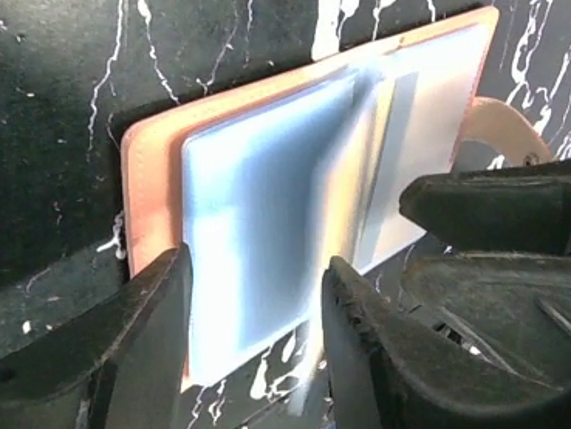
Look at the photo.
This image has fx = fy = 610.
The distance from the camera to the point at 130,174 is 143mm.
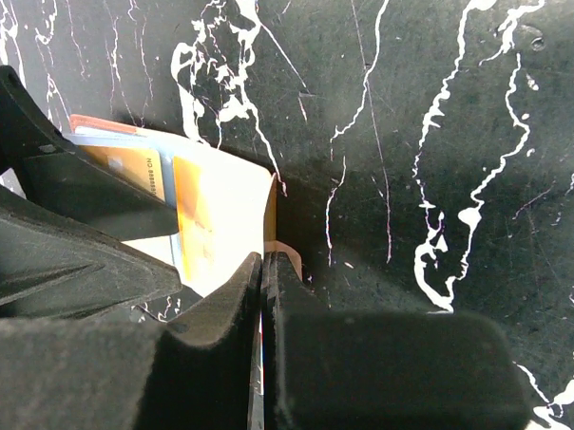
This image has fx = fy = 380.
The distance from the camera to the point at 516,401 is 34mm.
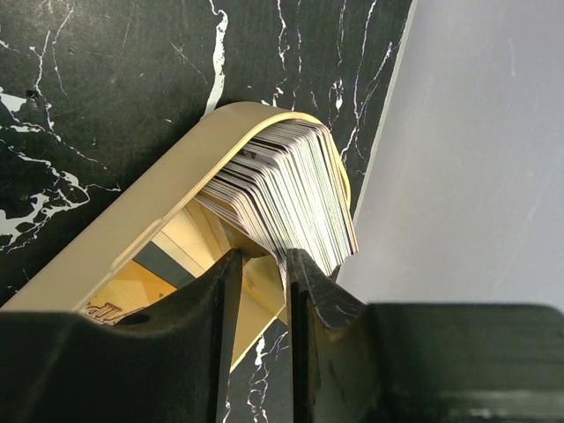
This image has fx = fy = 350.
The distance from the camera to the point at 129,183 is 156mm.
